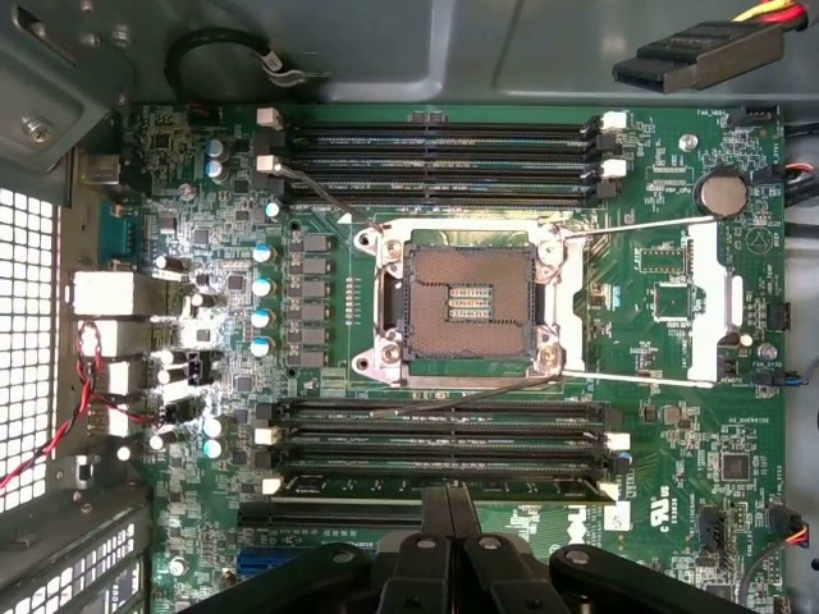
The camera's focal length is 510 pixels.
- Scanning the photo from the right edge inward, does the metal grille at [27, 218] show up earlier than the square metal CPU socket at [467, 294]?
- No
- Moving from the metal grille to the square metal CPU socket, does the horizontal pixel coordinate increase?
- Yes
